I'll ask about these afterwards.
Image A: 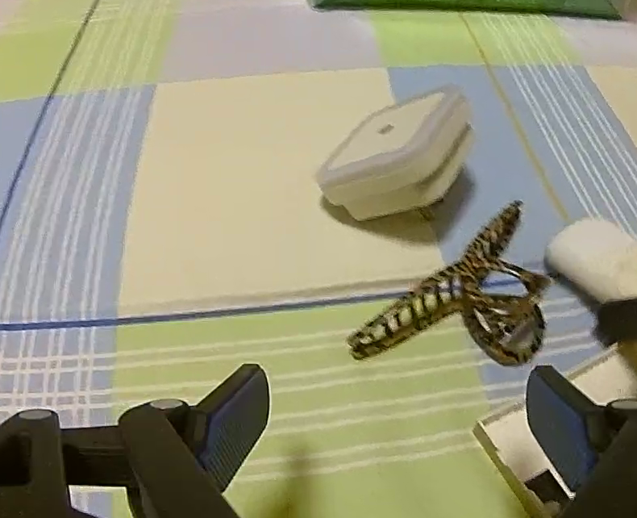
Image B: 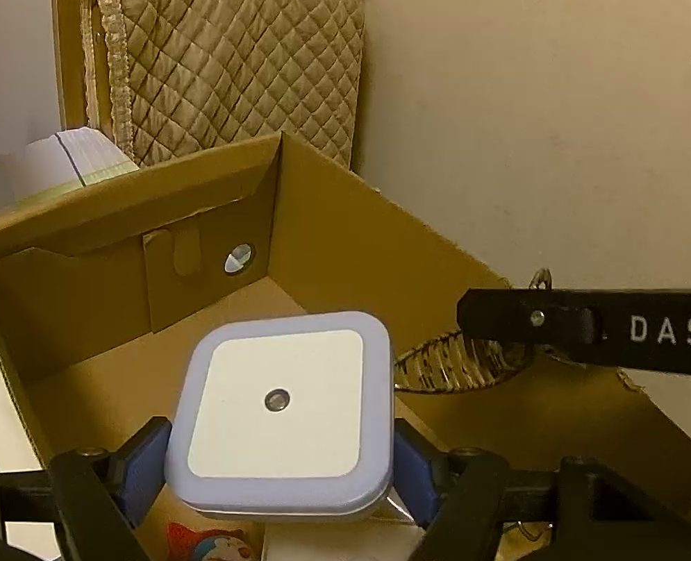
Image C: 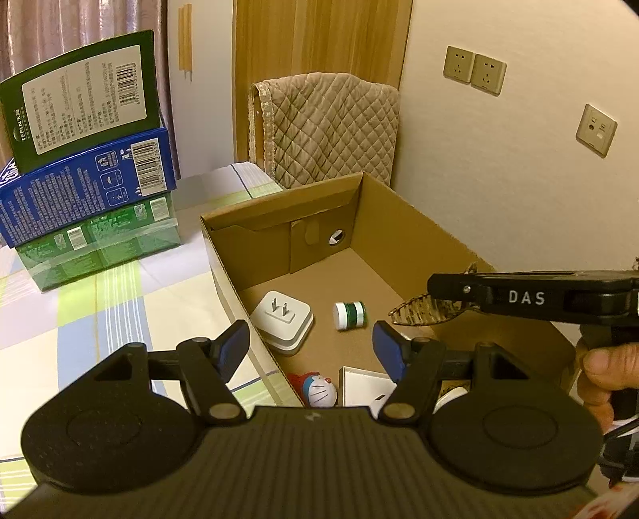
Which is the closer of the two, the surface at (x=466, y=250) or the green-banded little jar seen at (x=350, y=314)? the surface at (x=466, y=250)
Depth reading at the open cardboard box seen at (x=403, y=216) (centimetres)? 33.2 cm
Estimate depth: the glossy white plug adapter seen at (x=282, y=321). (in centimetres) 31.2 cm
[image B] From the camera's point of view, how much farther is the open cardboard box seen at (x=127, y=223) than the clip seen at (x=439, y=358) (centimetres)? 6.1 cm
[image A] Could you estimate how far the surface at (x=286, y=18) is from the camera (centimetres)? 41.1 cm
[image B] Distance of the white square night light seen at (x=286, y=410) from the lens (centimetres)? 12.9 cm
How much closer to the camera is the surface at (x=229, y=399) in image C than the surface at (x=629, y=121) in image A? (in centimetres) 28.1 cm
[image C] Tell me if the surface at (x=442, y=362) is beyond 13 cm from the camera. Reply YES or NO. NO
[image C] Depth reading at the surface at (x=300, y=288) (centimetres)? 38.7 cm
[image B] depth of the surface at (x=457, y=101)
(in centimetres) 74.9 cm
